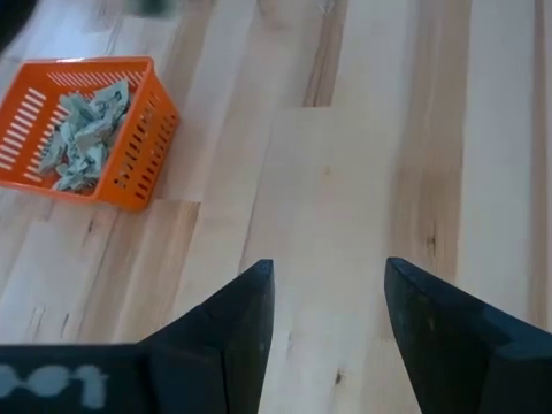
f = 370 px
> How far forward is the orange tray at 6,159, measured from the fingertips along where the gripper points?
0.213 m
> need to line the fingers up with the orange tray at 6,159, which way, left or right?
left
